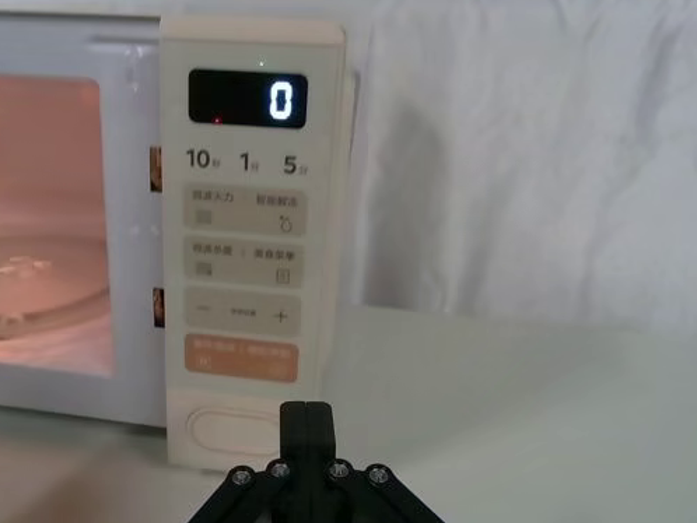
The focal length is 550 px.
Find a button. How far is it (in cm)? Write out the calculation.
Position in the image: (214, 309)
Opposite edges: (185, 307), (299, 316)
Size in the image = sqrt((299 - 185)^2 + (316 - 307)^2) = 114 px
True size ≈ 5.6 cm
Distance = focal length * true size / size in the image = 550 * 5.6 / 114 = 27.0 cm
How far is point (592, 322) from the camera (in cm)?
59.1
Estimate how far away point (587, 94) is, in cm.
52.6
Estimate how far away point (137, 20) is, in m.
0.235
